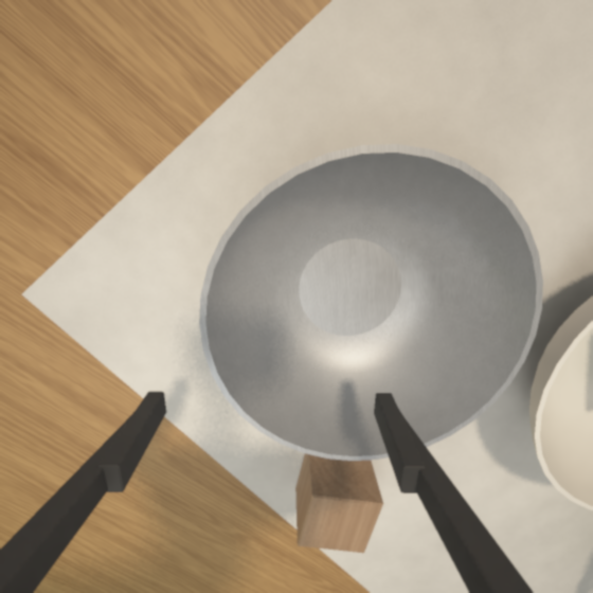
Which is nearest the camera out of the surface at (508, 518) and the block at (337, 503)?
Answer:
Between the block at (337, 503) and the surface at (508, 518), the nearer to the camera turns out to be the block at (337, 503).
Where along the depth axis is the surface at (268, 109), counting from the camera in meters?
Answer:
The surface at (268, 109) is at a depth of 0.183 metres.
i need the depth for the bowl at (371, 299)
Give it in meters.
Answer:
The bowl at (371, 299) appears at a camera distance of 0.218 metres.
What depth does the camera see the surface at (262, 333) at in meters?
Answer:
The depth of the surface at (262, 333) is 0.206 metres.
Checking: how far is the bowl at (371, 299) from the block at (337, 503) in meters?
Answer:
A straight line from the bowl at (371, 299) to the block at (337, 503) would be 0.132 metres long.
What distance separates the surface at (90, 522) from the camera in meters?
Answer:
In camera coordinates, the surface at (90, 522) has a depth of 0.286 metres.
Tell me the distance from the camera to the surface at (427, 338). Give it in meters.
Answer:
Looking through the camera, the surface at (427, 338) is about 0.215 metres away.
